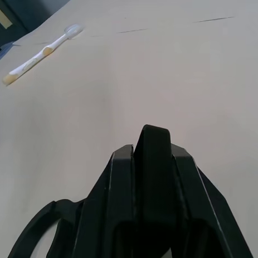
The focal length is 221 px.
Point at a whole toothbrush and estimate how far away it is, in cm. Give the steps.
Position in the image: (40, 54)
Opposite edges: (3, 81), (79, 25)
Apparent size = √((79 − 3)² + (81 − 25)²) = 94 px
True size ≈ 19.3 cm
Distance = focal length × true size ÷ apparent size = 221 × 19.3 ÷ 94 = 45.4 cm
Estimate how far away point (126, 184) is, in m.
0.064
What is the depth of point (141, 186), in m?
0.064
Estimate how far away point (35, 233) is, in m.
0.134
